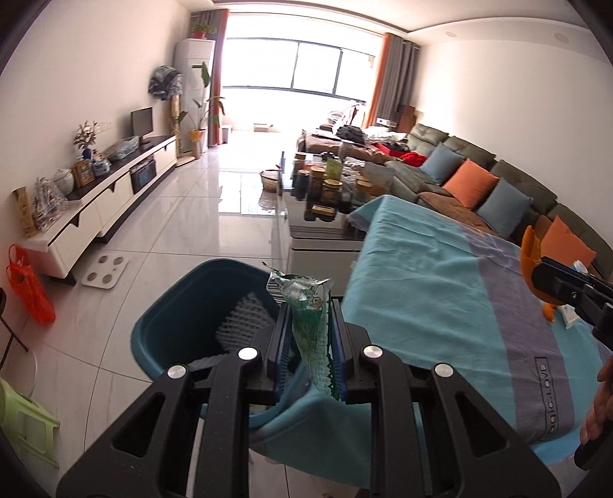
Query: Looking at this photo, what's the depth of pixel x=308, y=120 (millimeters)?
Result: 4541 millimeters
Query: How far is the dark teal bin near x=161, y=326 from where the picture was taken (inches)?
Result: 9.3 inches
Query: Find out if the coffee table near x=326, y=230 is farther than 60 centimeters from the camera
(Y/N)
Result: Y
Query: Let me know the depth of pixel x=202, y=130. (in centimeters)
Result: 271.1 centimeters
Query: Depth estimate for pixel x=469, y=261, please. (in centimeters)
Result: 32.8 centimeters
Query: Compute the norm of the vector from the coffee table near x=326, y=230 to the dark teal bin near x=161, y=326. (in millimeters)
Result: 779 millimeters
